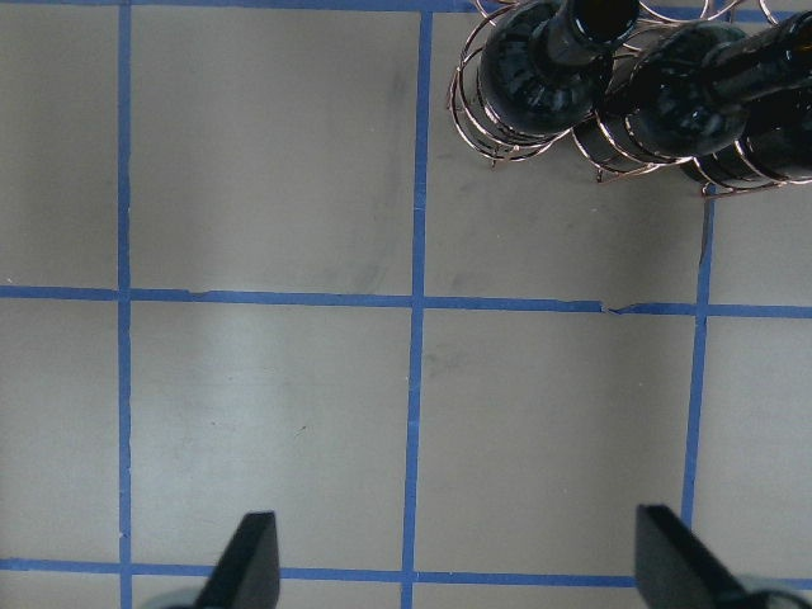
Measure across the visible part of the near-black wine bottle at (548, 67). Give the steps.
Actual size: about 6.9 cm
Edge pixels: (480, 67), (610, 67)
Size in the image = 610 - 480 = 130 px
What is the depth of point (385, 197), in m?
0.48
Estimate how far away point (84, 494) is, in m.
0.50
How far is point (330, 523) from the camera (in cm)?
50.3
